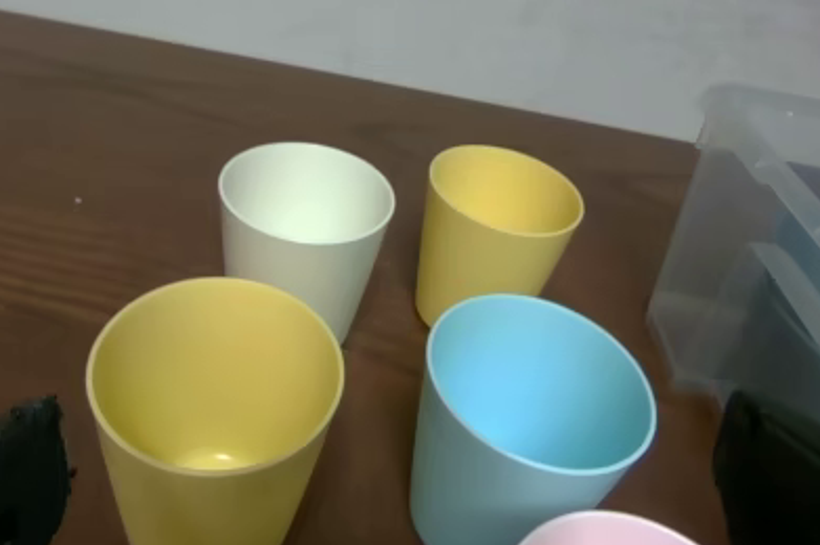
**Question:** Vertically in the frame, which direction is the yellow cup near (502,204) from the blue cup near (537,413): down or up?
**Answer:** up

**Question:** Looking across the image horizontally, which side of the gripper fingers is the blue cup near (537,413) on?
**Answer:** right

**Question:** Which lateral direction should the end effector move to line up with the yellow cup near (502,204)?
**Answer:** right

